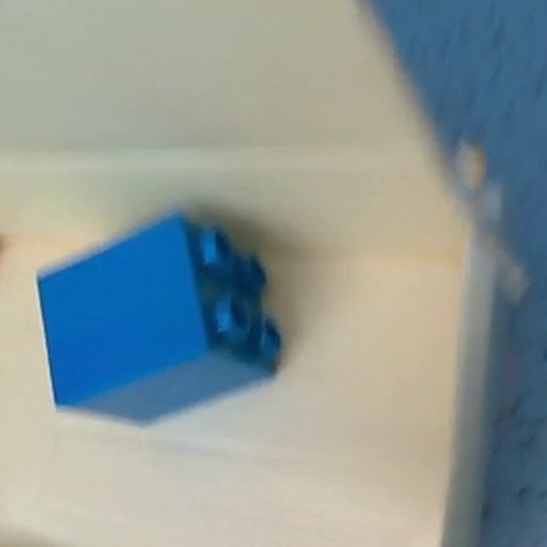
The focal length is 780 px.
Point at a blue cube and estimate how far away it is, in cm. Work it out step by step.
Pixel: (156, 326)
Edge pixels: (48, 359), (265, 279)
Apparent span = sqrt((265 - 48)^2 + (359 - 279)^2) = 231 px
Real span ≈ 5.1 cm
Depth = focal length * real span / apparent span = 780 * 5.1 / 231 = 17.2 cm
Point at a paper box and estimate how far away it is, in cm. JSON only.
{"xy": [64, 64], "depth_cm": 12.1}
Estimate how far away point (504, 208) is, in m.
0.17
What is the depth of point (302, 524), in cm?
17.6
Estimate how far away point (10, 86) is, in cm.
13.2
